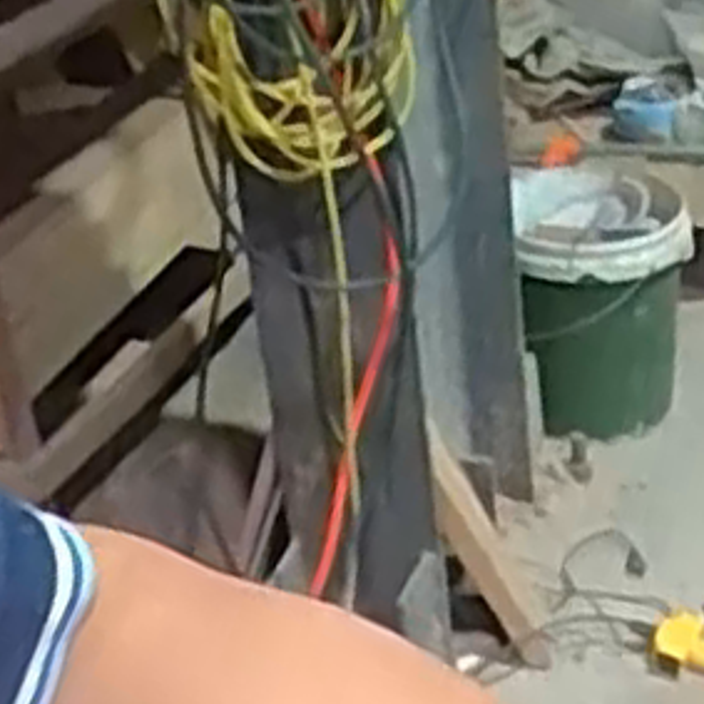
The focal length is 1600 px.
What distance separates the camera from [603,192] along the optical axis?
256.9cm

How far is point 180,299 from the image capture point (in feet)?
8.785

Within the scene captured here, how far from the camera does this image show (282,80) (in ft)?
5.271

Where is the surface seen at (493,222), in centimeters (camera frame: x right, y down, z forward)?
(20.2, -18.5, 228.8)

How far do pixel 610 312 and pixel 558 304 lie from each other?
0.080 meters

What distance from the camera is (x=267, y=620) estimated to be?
33.5 cm

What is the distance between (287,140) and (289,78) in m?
0.077

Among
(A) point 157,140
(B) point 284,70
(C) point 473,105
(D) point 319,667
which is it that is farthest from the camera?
(A) point 157,140

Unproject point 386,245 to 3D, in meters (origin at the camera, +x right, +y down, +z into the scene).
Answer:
(0.036, -0.111, 1.666)

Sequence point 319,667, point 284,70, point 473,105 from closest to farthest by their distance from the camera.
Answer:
point 319,667 < point 284,70 < point 473,105

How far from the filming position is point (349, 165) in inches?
64.77

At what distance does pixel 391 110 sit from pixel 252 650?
1368 mm

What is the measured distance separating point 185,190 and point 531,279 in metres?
0.612

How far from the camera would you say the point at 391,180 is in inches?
65.54

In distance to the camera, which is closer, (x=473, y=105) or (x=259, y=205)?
(x=259, y=205)

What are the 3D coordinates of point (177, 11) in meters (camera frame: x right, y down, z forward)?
(-0.173, -0.338, 1.593)

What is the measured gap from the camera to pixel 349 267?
1692 mm

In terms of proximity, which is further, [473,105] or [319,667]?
[473,105]

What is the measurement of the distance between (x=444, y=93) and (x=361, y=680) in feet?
5.980

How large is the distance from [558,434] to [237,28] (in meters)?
1.140

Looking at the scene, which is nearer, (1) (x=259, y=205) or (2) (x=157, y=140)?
(1) (x=259, y=205)

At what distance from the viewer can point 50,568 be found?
1.114 feet

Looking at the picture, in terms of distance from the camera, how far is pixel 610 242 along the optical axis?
2.377 metres
